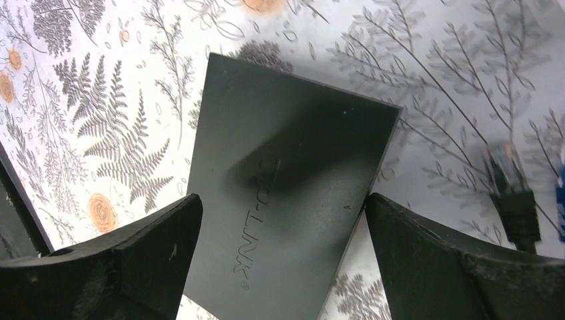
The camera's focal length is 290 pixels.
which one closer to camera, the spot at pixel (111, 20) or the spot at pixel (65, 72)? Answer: spot at pixel (111, 20)
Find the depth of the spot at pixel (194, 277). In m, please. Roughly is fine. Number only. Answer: 0.18
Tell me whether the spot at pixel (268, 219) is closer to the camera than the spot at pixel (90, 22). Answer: Yes.
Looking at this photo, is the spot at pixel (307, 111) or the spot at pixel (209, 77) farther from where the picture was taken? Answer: spot at pixel (209, 77)
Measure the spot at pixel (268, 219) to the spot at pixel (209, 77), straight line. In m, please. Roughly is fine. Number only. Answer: 0.08
